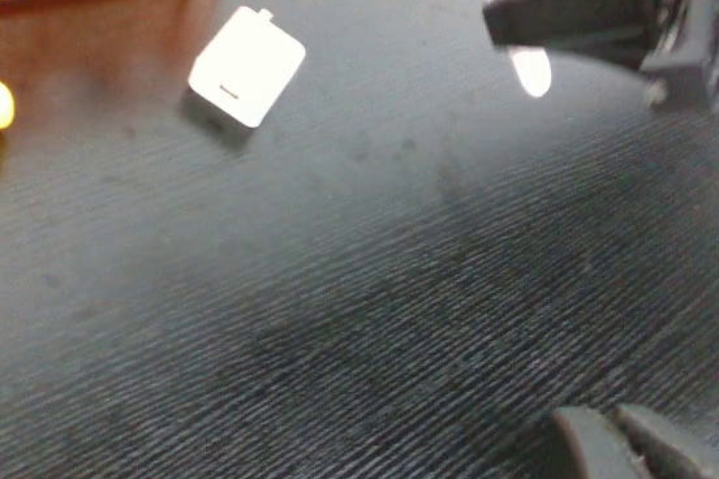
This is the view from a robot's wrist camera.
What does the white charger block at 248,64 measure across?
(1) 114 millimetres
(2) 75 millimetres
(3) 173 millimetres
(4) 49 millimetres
4
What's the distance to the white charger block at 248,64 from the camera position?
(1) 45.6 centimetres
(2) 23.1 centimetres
1
